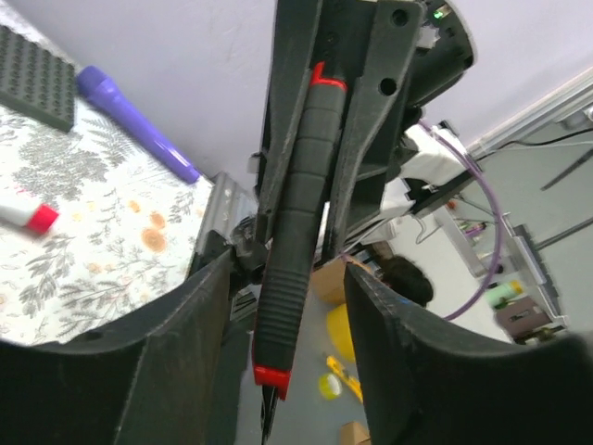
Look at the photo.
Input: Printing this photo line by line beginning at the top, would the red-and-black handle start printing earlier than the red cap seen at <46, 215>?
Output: No
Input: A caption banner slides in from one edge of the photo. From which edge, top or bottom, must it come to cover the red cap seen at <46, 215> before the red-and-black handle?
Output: Top
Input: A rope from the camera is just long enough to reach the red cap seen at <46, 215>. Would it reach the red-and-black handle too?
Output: Yes
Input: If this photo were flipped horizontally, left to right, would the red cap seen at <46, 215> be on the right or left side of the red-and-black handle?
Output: Right
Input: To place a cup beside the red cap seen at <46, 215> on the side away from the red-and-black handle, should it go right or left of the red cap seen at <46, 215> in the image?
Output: Left
